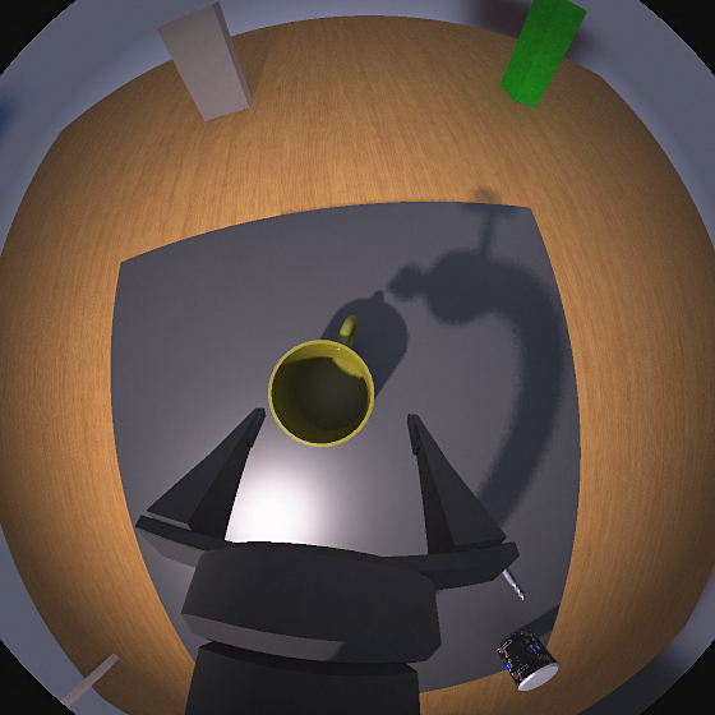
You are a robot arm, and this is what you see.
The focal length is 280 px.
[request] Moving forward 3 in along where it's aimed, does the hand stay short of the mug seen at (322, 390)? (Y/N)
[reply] Y
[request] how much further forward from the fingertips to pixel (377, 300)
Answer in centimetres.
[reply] 22.7 cm ahead.
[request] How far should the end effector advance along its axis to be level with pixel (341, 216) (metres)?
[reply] About 0.297 m.
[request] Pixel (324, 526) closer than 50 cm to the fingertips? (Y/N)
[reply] Y
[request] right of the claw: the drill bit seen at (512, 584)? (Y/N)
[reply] Y
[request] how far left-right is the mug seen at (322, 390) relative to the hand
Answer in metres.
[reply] I'd say 0.032 m to the left.
